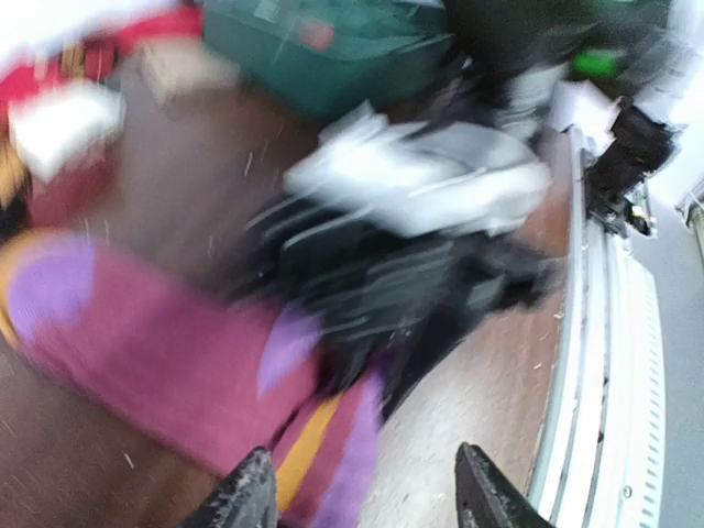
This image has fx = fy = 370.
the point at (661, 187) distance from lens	21.1 inches
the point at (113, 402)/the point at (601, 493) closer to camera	the point at (113, 402)
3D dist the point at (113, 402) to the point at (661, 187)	32.7 inches
